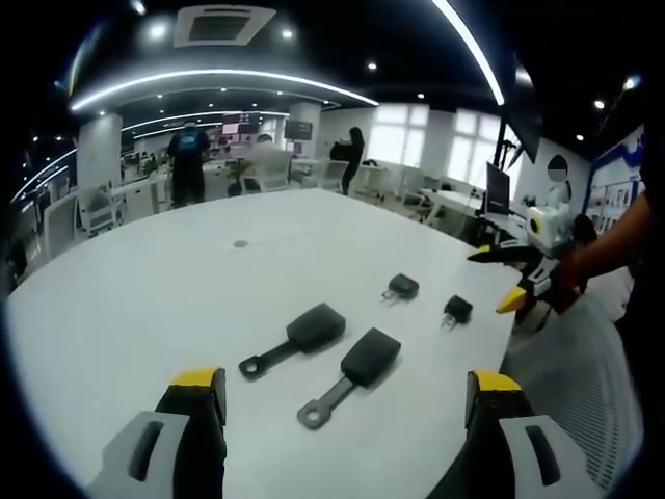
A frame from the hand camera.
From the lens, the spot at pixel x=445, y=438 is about 0.178 metres away.
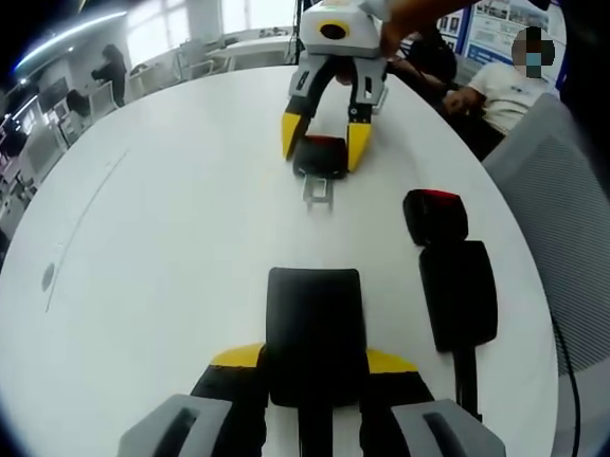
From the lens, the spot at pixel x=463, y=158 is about 0.257 metres away.
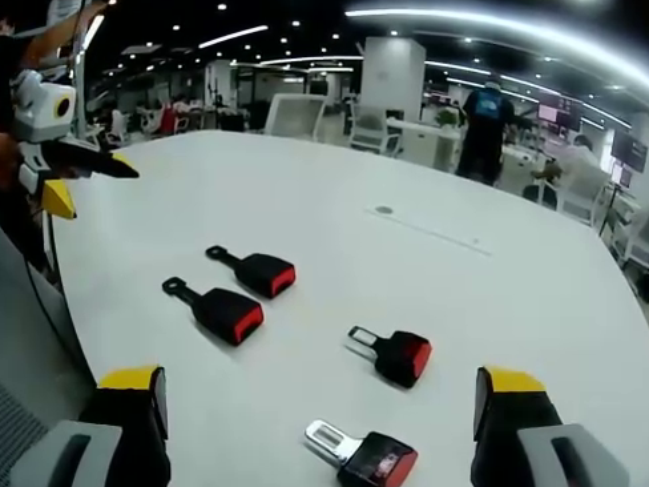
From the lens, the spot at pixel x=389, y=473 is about 0.144 metres away.
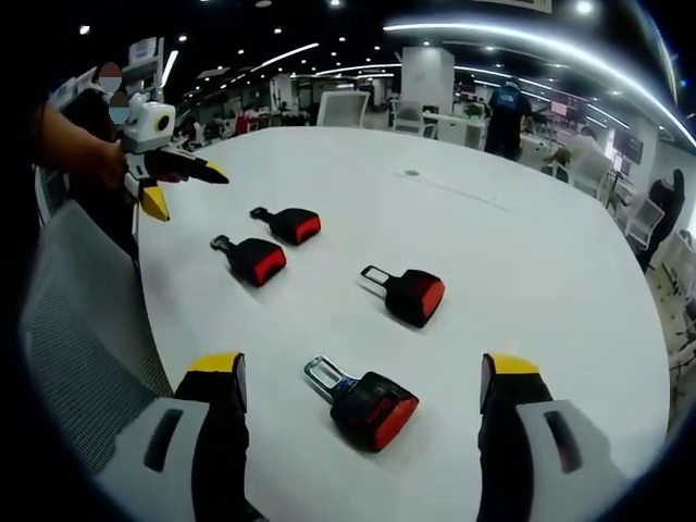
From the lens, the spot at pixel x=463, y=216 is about 0.373 metres away.
